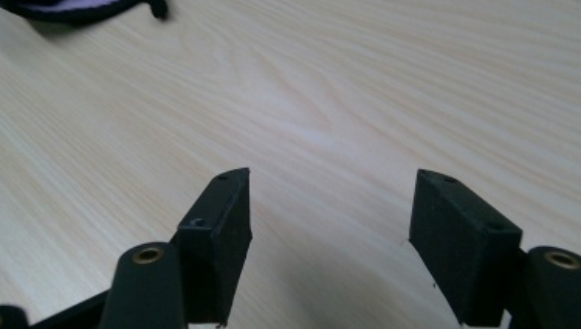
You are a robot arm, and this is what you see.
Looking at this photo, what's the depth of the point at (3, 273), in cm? 13 cm
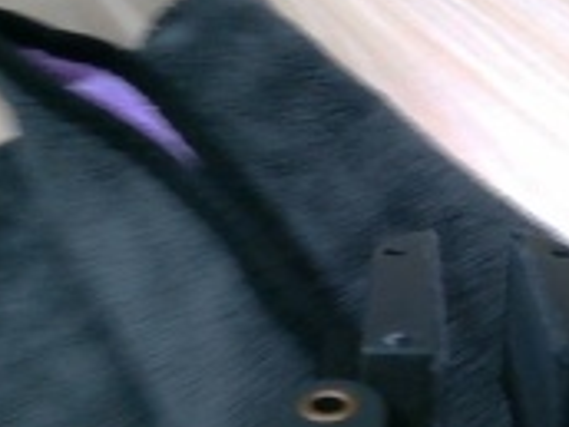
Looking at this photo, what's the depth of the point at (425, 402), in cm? 7 cm
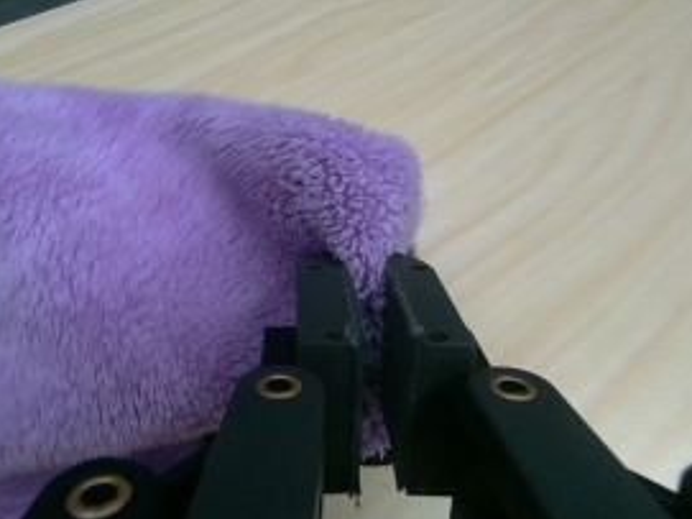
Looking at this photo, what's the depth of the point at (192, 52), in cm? 28 cm
